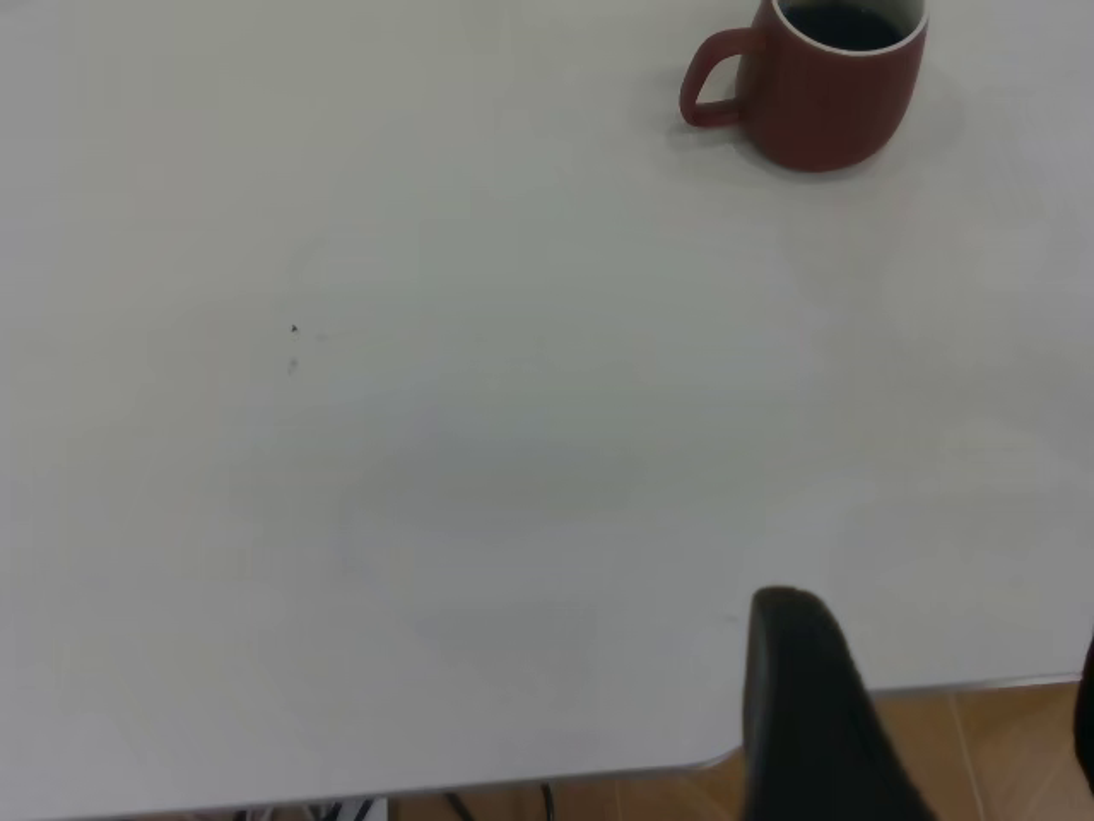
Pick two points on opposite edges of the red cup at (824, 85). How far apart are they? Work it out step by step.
Real size: about 11.7 cm
Edge pixels: (682, 85), (913, 85)
Size in pixels = 913 - 682 = 231 px
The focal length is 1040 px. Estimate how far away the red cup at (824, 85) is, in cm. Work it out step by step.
Distance = focal length * real size / size in pixels = 1040 * 11.7 / 231 = 52.7 cm
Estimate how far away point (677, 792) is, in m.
1.221
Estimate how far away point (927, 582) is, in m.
0.483
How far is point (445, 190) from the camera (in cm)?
57.9
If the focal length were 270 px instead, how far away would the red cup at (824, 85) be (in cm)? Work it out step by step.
Distance = focal length * real size / size in pixels = 270 * 11.7 / 231 = 13.7 cm
